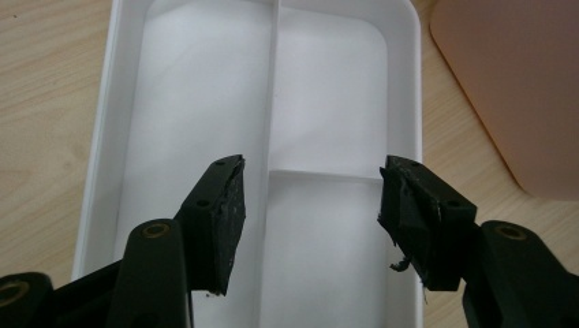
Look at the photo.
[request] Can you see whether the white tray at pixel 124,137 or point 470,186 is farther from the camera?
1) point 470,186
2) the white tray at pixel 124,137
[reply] 1
